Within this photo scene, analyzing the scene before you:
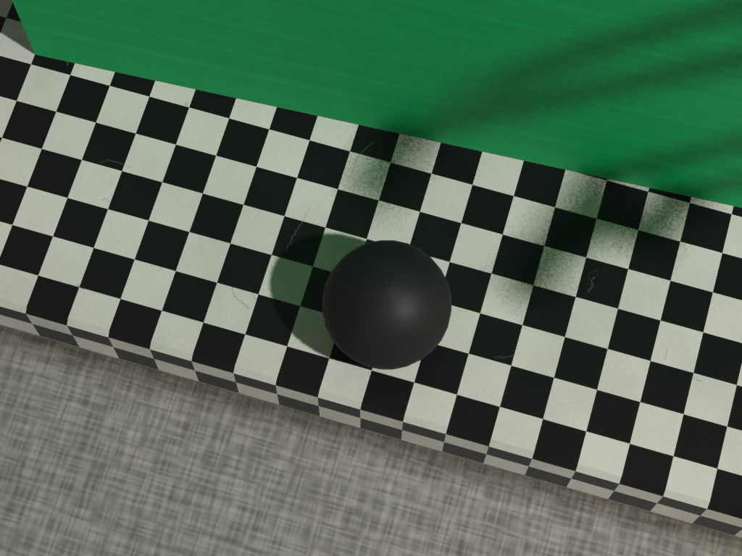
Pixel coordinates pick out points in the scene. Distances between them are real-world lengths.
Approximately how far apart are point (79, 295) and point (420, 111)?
126mm

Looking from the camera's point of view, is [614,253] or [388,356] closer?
[388,356]

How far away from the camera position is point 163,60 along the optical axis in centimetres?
55.0

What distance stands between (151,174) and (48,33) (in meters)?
0.057

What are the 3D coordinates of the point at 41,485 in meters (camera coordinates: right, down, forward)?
(-0.254, 0.160, 1.287)

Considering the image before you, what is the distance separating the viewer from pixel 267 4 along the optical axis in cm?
49.5

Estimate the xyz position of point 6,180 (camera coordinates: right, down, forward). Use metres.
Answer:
(-0.122, -0.032, 0.556)

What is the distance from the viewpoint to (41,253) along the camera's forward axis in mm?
548

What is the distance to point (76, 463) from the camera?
1.293 m

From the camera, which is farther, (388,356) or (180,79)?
(180,79)

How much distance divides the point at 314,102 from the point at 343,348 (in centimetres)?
9.0

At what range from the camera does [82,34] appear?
0.546 metres

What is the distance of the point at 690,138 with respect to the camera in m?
0.514

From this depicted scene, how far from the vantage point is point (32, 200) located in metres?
0.554

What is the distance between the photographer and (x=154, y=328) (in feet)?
1.772

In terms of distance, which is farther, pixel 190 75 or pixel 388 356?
pixel 190 75

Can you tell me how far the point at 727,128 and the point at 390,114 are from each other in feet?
0.368

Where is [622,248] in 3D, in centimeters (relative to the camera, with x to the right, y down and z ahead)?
(8.3, -1.0, 54.9)

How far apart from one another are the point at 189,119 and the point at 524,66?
0.419 ft

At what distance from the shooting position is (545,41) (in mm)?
476

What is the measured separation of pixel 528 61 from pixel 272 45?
3.27 inches
